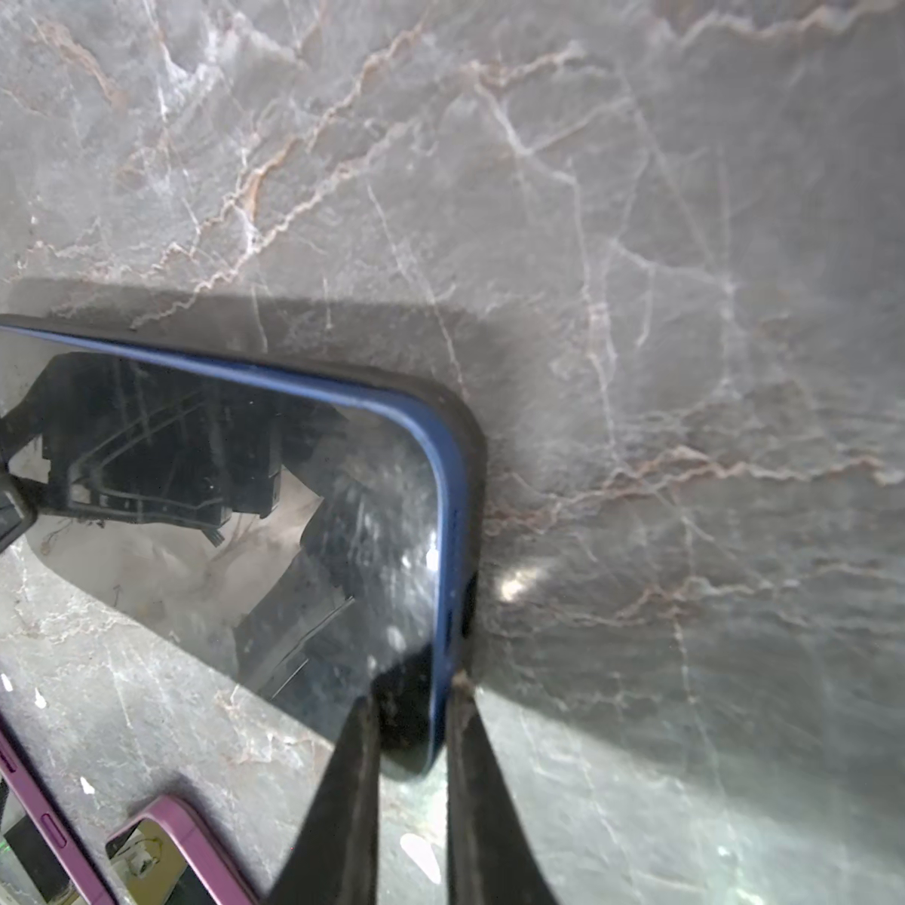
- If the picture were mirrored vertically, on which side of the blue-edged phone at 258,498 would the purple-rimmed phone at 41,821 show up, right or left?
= left
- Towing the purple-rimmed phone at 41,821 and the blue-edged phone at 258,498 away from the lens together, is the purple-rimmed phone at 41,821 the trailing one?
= no
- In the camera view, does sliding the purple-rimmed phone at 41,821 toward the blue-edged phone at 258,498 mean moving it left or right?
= right
